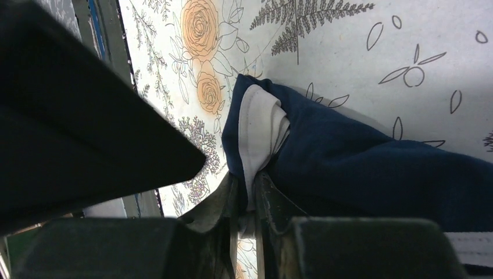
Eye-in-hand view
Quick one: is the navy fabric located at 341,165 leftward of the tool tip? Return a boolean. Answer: false
